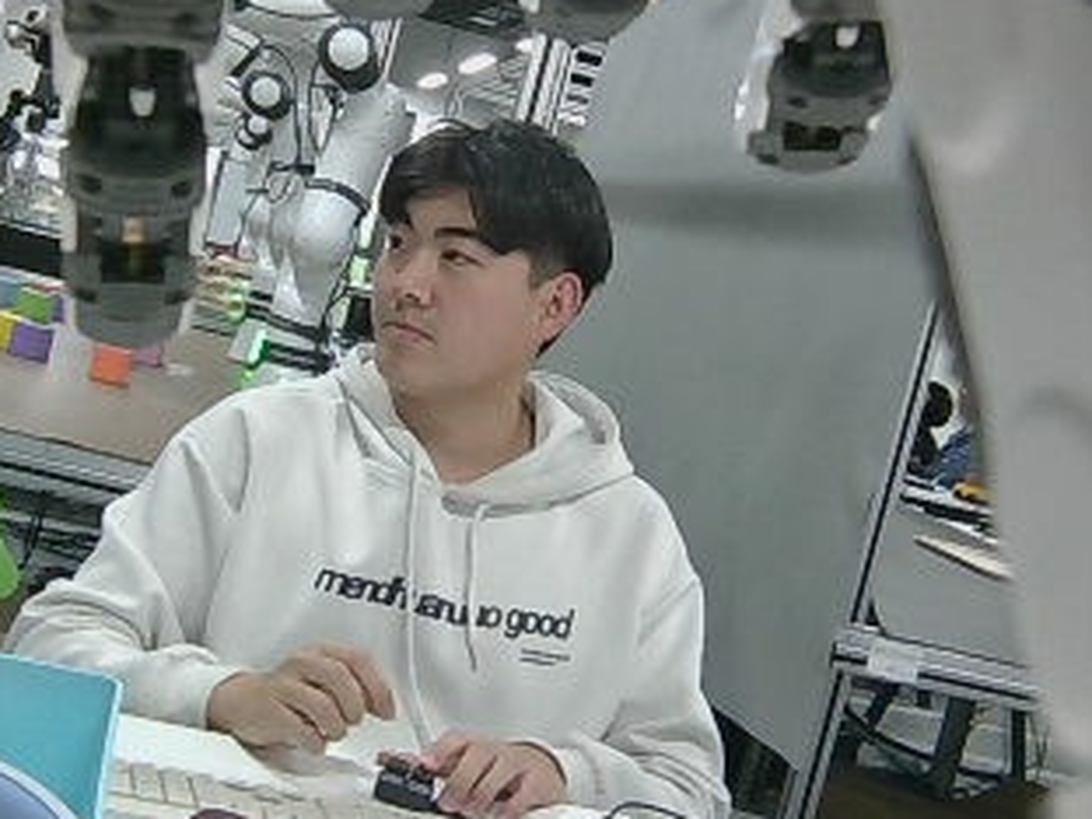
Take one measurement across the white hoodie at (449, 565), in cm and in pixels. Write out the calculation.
Real span ~ 54.9 cm
Edge pixels: (121, 499), (700, 616)
Span in the image = sqrt((700 - 121)**2 + (616 - 499)**2) = 591 px
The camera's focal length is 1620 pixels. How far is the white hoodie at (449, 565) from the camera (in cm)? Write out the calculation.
Depth = focal length * real span / span in the image = 1620 * 54.9 / 591 = 150.5 cm
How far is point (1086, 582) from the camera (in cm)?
7.2
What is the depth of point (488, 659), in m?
1.420
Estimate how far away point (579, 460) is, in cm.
151.0
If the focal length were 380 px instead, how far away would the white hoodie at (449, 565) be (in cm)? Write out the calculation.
Depth = focal length * real span / span in the image = 380 * 54.9 / 591 = 35.3 cm
